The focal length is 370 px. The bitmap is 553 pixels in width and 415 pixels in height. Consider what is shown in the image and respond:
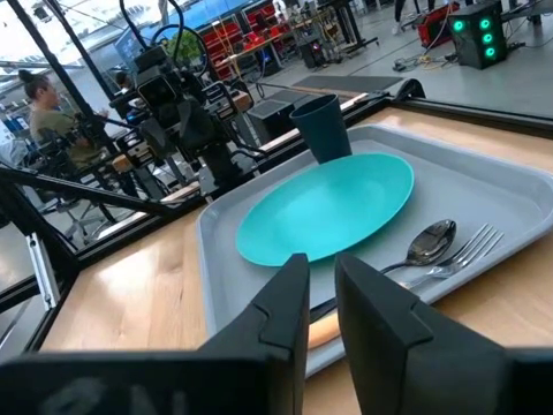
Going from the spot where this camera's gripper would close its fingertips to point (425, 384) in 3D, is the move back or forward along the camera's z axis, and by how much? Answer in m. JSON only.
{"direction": "back", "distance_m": 0.056}

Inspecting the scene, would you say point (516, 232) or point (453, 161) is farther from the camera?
point (453, 161)

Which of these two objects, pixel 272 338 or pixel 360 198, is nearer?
pixel 272 338

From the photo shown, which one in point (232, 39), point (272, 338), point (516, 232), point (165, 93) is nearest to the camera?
point (272, 338)

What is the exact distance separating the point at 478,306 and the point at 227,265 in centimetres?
31.7

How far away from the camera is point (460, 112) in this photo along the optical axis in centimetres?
56.7

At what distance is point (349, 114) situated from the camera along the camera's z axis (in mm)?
788

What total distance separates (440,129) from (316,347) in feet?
1.36

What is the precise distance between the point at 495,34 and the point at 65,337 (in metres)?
3.66

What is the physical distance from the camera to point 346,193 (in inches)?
20.62

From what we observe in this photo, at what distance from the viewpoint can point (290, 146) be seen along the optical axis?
76.4 cm

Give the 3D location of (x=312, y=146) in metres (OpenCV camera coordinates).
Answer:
(0.059, -0.098, 0.604)

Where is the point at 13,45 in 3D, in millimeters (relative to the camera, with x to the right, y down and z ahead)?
(-2833, -1746, 4107)

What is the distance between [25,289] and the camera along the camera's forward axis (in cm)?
76.3

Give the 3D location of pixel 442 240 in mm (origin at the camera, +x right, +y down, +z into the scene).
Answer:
(154, 30, 339)

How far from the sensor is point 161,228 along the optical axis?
0.75m

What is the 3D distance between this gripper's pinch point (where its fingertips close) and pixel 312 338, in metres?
0.23

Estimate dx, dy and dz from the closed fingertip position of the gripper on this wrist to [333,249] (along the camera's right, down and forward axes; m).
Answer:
(0.048, 0.028, 0.304)

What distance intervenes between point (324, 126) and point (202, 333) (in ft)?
1.12

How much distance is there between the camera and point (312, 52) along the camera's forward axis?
198.71 inches

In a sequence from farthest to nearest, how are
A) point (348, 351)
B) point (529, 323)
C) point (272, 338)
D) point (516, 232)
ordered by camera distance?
point (516, 232) → point (529, 323) → point (348, 351) → point (272, 338)

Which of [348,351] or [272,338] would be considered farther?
[348,351]

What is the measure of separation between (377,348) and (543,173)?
36.2 cm

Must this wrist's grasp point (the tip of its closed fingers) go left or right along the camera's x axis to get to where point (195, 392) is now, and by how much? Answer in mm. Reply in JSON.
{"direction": "left", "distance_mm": 23}

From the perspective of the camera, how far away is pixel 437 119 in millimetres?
608

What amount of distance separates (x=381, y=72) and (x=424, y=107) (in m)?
3.79

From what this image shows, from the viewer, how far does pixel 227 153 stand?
2.441 ft
